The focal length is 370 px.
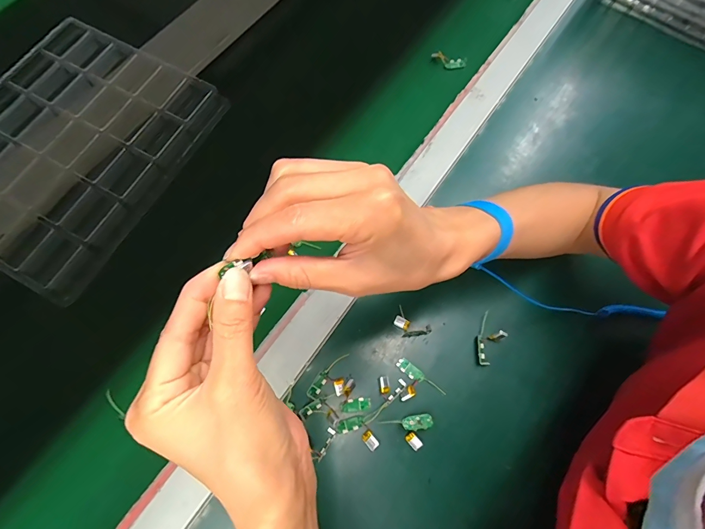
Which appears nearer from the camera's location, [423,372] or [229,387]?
[229,387]

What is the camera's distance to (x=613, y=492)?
0.202 m

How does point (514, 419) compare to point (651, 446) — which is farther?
point (514, 419)

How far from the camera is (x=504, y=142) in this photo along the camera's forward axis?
1.450 feet

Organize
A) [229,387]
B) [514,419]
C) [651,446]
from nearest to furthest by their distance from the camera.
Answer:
[229,387], [651,446], [514,419]

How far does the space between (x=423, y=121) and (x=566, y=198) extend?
0.269m

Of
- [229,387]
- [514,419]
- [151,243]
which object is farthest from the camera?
[151,243]

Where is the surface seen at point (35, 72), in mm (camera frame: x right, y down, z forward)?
(-382, -231, 440)

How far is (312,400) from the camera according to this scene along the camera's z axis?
1.130ft

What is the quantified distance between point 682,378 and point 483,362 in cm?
15.6

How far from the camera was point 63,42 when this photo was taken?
45.8 centimetres

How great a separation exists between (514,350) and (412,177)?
0.218 metres

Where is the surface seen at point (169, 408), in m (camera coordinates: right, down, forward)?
(-0.085, 0.067, 0.170)

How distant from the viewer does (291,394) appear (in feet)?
1.138

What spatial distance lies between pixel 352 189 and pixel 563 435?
32.5cm

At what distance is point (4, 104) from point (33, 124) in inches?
1.90

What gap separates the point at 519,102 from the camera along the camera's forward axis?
465 mm

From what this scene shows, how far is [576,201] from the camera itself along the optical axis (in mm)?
312

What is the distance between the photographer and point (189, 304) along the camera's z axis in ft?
0.603

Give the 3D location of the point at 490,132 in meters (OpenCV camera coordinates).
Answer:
(0.167, -0.159, 0.442)

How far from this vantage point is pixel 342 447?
332 millimetres

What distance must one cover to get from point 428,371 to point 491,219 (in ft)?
0.558

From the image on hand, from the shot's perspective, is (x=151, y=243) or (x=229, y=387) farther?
(x=151, y=243)
